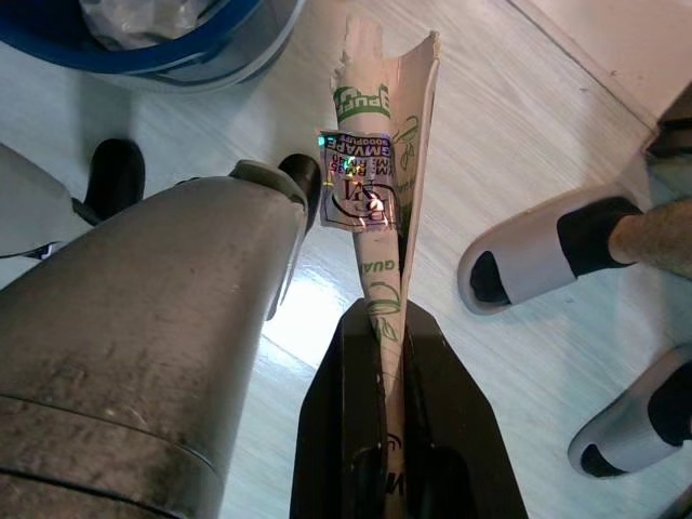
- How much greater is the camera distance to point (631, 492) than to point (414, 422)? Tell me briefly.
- About 62.0 centimetres further away.
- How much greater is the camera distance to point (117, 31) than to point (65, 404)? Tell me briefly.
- About 36.3 centimetres further away.
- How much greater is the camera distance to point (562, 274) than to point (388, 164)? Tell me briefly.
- About 46.1 centimetres further away.
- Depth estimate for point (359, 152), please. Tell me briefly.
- 9.4 centimetres.
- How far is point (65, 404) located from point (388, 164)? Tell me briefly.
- Roughly 8.1 centimetres in a straight line.
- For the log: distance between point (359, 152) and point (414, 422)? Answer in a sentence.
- That's roughly 5.5 centimetres.
